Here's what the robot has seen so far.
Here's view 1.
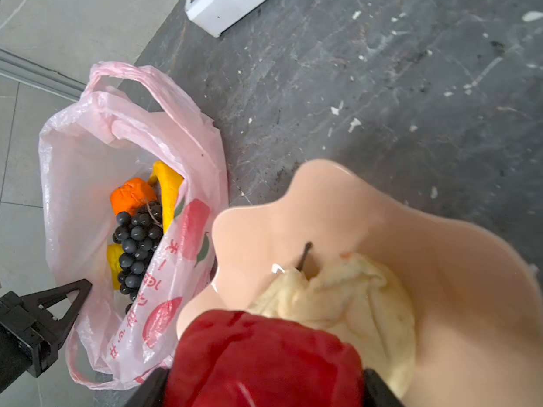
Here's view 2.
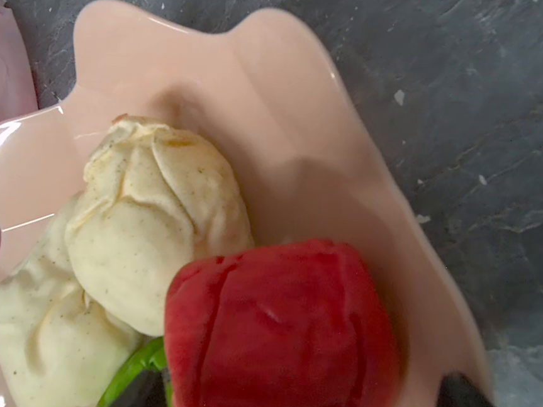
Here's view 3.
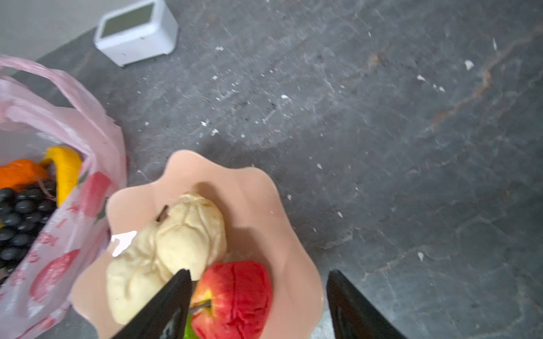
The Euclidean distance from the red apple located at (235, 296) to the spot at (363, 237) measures 5.6 inches.
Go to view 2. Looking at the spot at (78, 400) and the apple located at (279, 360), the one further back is the spot at (78, 400).
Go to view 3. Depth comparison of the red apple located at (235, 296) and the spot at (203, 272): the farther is the spot at (203, 272).
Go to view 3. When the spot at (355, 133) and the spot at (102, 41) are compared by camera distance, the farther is the spot at (102, 41).
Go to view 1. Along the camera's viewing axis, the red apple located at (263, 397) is 2.8 inches out.
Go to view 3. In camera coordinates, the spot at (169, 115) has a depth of 12.5 inches.
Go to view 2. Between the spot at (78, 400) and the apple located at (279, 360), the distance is 4.8 inches.
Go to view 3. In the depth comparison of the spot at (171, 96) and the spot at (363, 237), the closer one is the spot at (363, 237).
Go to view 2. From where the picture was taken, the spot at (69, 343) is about 7.3 inches away.
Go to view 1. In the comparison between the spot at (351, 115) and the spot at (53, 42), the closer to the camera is the spot at (351, 115).
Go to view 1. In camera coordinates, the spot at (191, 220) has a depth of 10.6 inches.
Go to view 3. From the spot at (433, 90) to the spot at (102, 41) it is 19.8 inches.
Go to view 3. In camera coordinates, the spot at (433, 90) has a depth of 8.6 inches.
